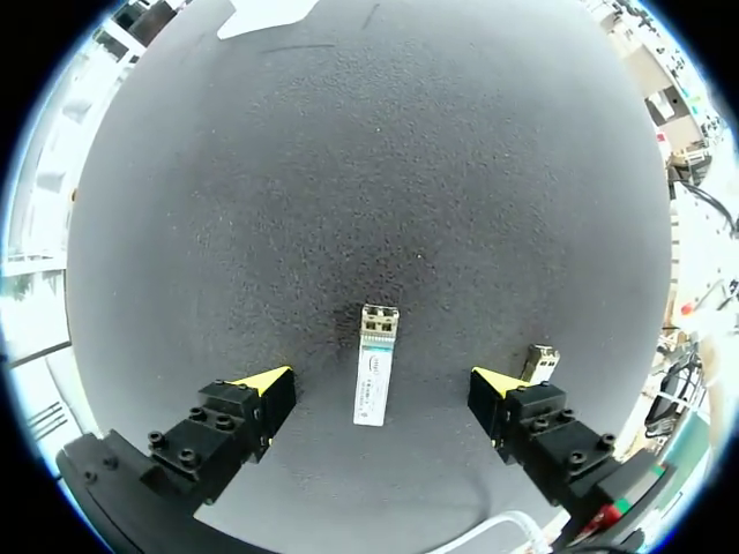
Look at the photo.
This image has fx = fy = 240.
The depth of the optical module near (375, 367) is 9.7 centimeters.
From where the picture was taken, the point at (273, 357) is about 10.3 centimeters away.
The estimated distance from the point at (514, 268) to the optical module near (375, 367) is 7.8 centimeters.
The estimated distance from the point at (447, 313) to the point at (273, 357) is 8.3 centimeters.
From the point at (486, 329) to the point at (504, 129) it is 10.4 centimeters.
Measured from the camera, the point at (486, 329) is 10.4 centimeters away.
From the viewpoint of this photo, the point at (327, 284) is 10.1 centimeters away.
